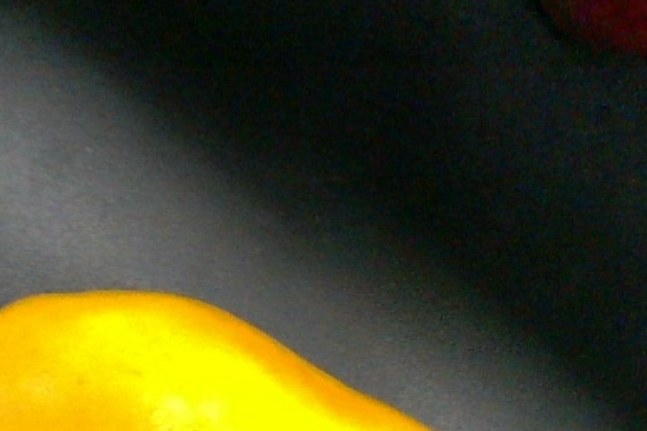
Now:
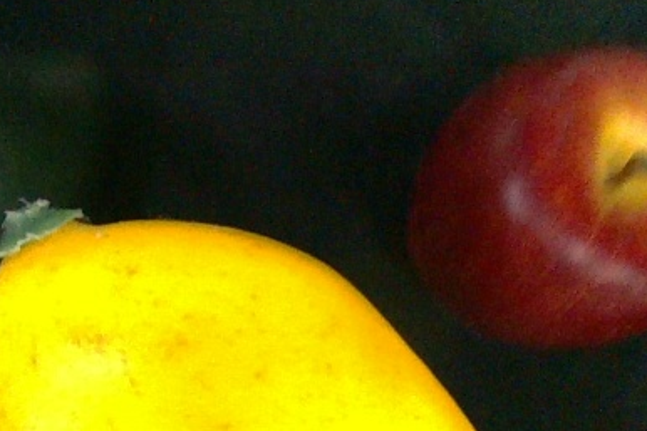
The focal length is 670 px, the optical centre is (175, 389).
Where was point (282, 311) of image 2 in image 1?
moved
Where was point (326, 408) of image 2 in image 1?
moved
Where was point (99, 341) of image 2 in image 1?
moved
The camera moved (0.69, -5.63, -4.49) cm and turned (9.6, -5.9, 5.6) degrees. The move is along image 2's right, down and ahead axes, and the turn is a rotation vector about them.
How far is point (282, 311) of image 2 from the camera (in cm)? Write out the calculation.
In image 1: it moved, so can't triangulate
Estimated depth ~ 6.3 cm
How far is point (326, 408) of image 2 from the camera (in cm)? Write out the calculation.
In image 1: it moved, so can't triangulate
Estimated depth ~ 6.2 cm
